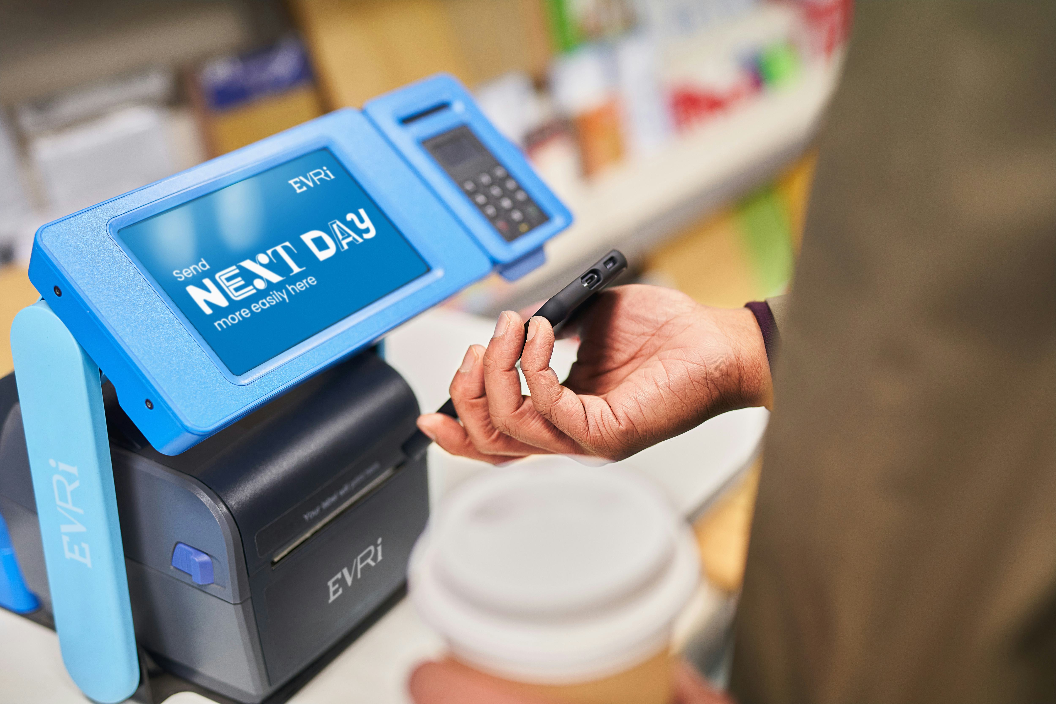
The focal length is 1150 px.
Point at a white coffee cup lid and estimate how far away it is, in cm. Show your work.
Position in the image: (554, 572)
Opposite edges: (409, 576), (698, 566)
Apparent size = √((698 − 409)² + (576 − 566)²) = 289 px
Actual size ≈ 9.0 cm
Depth = focal length × actual size ÷ apparent size = 1150 × 9.0 ÷ 289 = 35.8 cm
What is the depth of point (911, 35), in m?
0.207
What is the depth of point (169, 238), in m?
0.283
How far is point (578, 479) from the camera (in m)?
0.378
